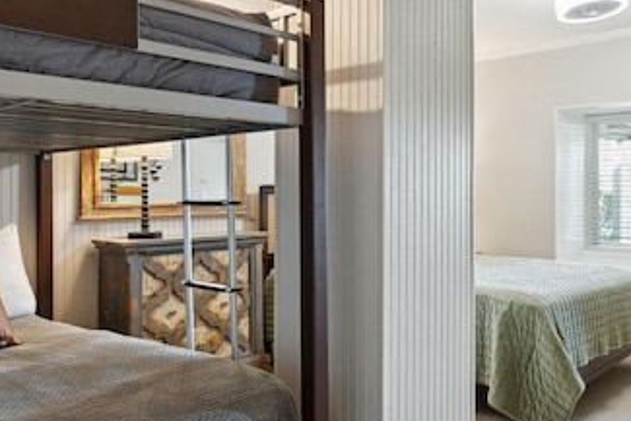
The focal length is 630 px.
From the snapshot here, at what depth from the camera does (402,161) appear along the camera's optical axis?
2382 millimetres

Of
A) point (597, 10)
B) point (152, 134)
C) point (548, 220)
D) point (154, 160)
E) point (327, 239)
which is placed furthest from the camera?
point (548, 220)

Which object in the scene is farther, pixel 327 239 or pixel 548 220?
pixel 548 220

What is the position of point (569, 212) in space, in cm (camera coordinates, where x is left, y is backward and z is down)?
(-225, -533, 2)

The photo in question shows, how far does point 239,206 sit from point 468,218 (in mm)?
2605

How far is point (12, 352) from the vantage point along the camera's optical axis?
2751 mm

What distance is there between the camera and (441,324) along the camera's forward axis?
258 cm

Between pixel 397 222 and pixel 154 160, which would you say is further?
pixel 154 160

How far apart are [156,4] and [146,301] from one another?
2532mm

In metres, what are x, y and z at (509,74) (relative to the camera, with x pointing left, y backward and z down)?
(-1.77, -5.53, -1.24)

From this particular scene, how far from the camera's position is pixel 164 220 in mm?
4514

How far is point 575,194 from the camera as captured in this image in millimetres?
5385

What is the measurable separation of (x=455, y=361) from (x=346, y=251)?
0.72 metres

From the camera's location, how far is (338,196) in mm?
2460

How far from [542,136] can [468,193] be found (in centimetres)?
295

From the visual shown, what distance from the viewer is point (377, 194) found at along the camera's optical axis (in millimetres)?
2318

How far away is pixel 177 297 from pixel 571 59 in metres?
3.64

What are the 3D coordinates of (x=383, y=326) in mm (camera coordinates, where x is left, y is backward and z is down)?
(-255, -2312, 425)

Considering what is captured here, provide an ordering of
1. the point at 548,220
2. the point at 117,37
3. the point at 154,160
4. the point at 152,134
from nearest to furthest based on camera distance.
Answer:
the point at 117,37, the point at 152,134, the point at 154,160, the point at 548,220

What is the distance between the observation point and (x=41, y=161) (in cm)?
389

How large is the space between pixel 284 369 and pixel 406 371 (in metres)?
0.53

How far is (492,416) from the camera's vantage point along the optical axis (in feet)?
11.4
